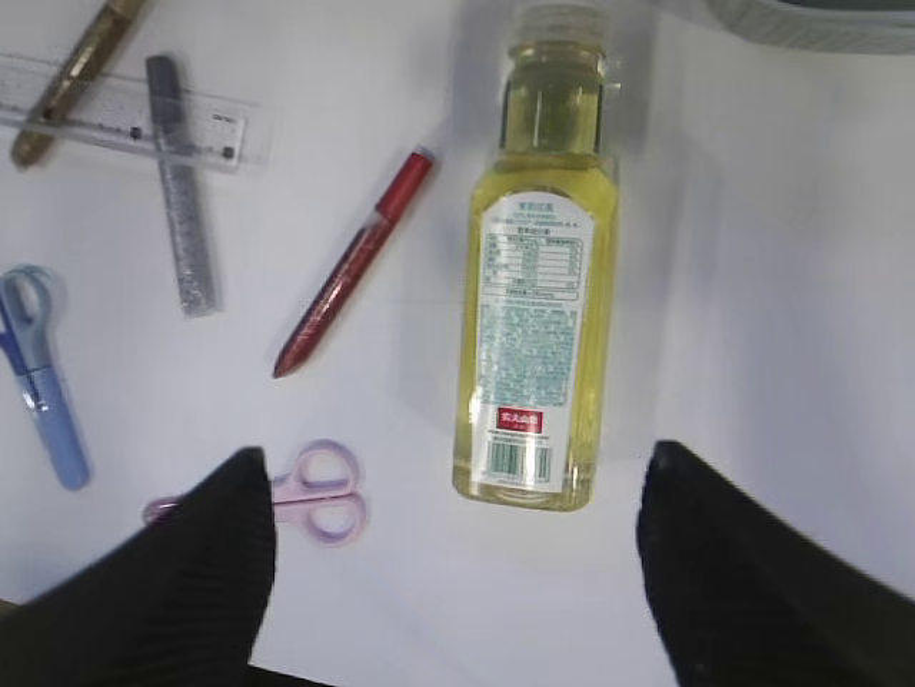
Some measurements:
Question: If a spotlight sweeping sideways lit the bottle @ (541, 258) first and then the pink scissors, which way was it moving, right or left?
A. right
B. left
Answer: B

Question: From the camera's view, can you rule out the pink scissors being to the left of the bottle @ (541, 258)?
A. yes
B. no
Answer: B

